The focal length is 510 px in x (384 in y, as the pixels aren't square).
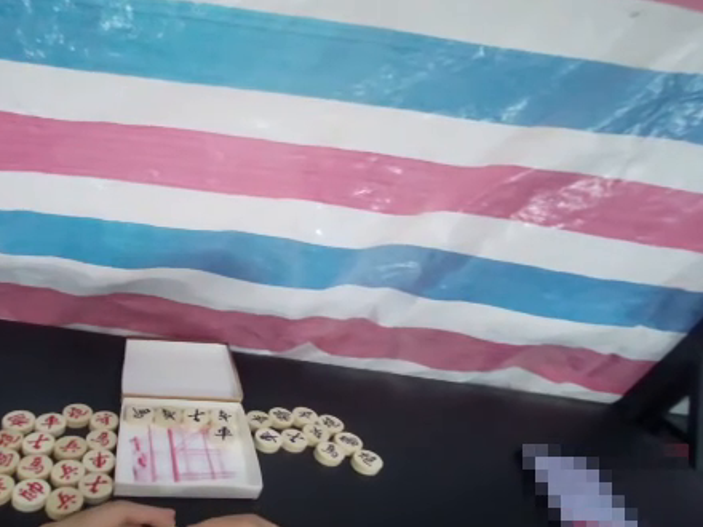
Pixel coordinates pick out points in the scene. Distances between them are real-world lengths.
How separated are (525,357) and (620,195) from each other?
0.30 meters

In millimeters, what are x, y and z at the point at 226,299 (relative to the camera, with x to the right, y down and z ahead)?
(-144, 55, 577)

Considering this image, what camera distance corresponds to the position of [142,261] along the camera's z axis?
1.721 feet

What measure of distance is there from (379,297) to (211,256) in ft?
0.68

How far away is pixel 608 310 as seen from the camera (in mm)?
688

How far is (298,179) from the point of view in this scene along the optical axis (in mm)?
502

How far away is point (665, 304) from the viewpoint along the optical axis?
0.71m

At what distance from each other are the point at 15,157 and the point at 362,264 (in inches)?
15.16

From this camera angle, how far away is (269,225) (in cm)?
52.6

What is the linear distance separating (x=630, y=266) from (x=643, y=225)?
0.06 meters

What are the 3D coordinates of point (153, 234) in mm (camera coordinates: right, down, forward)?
(-206, -42, 505)

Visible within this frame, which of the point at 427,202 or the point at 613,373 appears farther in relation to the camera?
the point at 613,373

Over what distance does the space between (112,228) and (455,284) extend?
386 millimetres

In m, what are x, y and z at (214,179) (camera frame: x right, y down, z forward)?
(-0.131, -0.109, 0.478)

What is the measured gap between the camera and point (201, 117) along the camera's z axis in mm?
433

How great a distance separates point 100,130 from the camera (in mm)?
410

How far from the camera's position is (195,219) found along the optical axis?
510 millimetres

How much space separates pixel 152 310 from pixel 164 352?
7.4 cm

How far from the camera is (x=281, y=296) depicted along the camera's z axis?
58.6 cm
